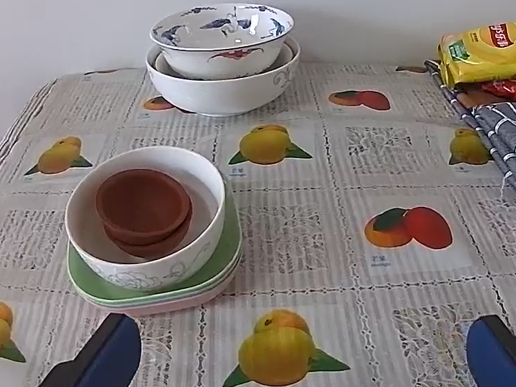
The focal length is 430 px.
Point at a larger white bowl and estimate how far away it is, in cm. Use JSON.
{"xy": [222, 87], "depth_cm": 44.4}
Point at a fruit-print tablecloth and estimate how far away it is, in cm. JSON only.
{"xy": [344, 217], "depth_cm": 39.4}
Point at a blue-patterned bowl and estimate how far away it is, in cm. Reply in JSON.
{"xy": [222, 36], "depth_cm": 56.5}
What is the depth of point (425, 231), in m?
0.387
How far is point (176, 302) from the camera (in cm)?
29.5
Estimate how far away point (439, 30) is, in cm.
64.3
